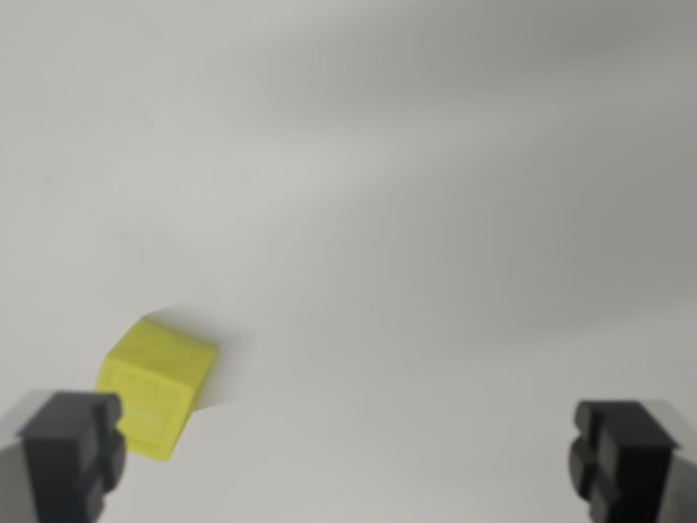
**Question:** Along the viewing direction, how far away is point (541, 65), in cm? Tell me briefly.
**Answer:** Point (541, 65) lies at roughly 32.4 cm from the camera.

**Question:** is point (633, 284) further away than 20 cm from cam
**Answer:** yes

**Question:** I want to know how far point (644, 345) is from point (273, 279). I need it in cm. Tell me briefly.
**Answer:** Between point (644, 345) and point (273, 279), the distance is 24.4 cm.

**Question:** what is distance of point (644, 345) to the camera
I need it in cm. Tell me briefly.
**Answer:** Point (644, 345) appears at a camera distance of 37.3 cm.

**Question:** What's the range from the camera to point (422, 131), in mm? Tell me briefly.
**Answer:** The camera sees point (422, 131) at a depth of 338 mm.

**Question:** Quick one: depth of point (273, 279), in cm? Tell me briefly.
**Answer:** Along the camera's viewing axis, point (273, 279) is 36.9 cm out.

